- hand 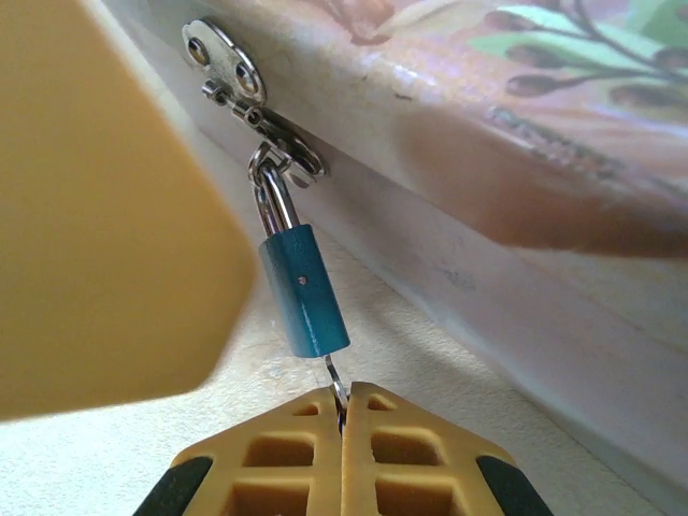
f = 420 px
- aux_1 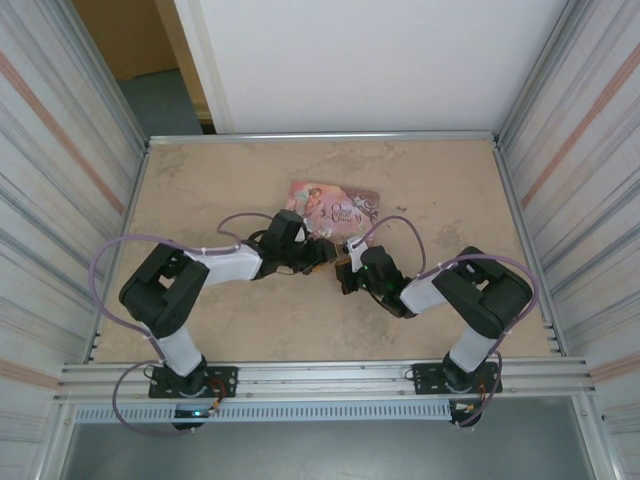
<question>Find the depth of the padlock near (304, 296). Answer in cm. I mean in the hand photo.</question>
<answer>8.8 centimeters</answer>
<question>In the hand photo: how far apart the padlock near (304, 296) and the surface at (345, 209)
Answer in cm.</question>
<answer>2.8 centimeters</answer>
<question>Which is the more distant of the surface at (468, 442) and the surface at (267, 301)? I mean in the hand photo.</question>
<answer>the surface at (267, 301)</answer>
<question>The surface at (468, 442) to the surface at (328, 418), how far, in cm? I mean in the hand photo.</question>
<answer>2.5 centimeters</answer>
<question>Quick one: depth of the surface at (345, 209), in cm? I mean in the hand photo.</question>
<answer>10.5 centimeters</answer>
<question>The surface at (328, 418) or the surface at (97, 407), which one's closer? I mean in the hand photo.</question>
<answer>the surface at (328, 418)</answer>
